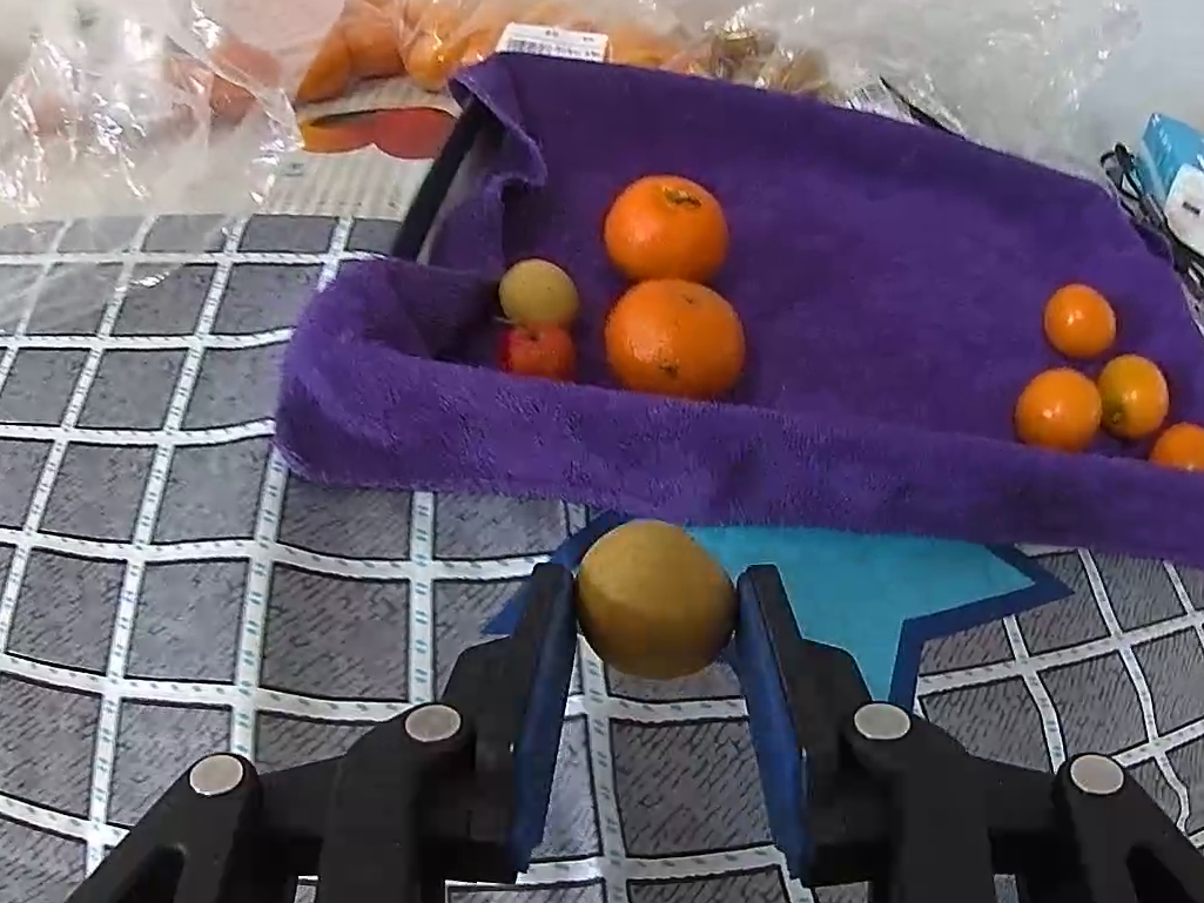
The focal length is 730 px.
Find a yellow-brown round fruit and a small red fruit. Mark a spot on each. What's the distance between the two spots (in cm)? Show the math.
Yellow-brown round fruit: at (652, 599), depth ~ 11.0 cm
Small red fruit: at (537, 351), depth ~ 20.2 cm
Offset in the image plane ~ 5.6 cm
Depth offset = 20.2 - 11.0 = 9.2 cm
Distance = sqrt(offset in the image plane**2 + depth offset**2) = sqrt(5.6**2 + 9.2**2) = 10.8 cm
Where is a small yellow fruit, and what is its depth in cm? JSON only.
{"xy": [537, 290], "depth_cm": 21.8}
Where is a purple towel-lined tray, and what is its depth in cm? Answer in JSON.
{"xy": [878, 491], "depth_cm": 19.3}
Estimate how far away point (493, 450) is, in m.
0.18
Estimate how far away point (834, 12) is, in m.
0.36
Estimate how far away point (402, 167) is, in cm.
29.7
